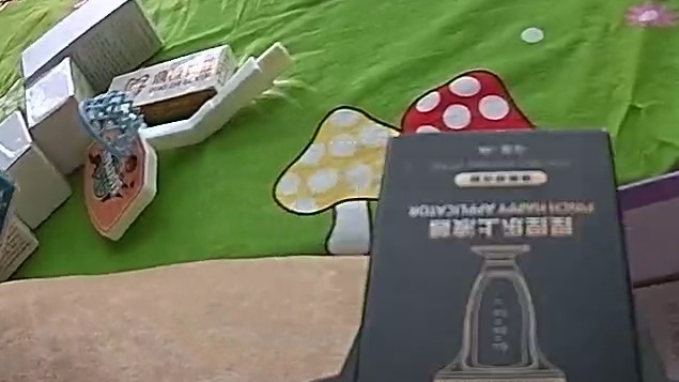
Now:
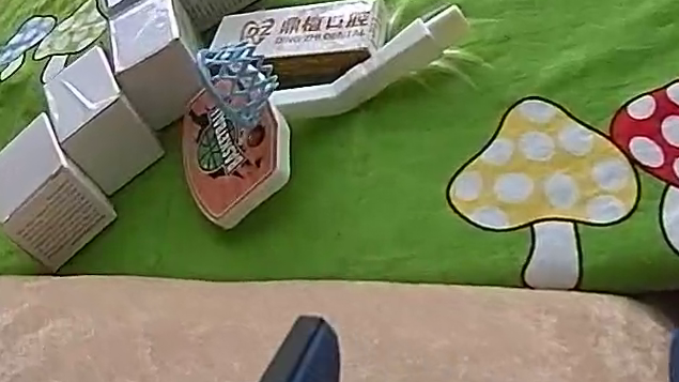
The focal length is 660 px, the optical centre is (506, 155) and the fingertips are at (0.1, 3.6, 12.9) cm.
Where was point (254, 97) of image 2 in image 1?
[128, 134]
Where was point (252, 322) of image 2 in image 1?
[118, 300]
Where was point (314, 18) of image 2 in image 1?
[178, 69]
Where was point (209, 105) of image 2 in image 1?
[100, 147]
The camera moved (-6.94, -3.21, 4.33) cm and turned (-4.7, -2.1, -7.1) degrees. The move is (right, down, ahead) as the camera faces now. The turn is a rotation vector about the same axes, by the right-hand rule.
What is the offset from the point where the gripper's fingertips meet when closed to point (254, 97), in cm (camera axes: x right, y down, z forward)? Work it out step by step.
Same point in image 1: (128, 134)
Lens distortion: too large to triangulate
Depth by eye ~ 22.7 cm
Right of the camera ~ -9.2 cm
Down from the camera ~ -2.1 cm
From the fingertips = (right, down, depth) - fingertips = (-9.2, -2.1, 22.7) - (0.1, 3.6, 12.9) = (-9.3, -5.7, 9.8) cm
Between the fingers? no
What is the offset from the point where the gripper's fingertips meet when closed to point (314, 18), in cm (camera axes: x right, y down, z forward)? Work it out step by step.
Same point in image 1: (178, 69)
Lens distortion: too large to triangulate
Depth by eye ~ 26.7 cm
Right of the camera ~ -8.1 cm
Down from the camera ~ -5.8 cm
From the fingertips = (right, down, depth) - fingertips = (-8.1, -5.8, 26.7) - (0.1, 3.6, 12.9) = (-8.2, -9.4, 13.8) cm
Between the fingers? no
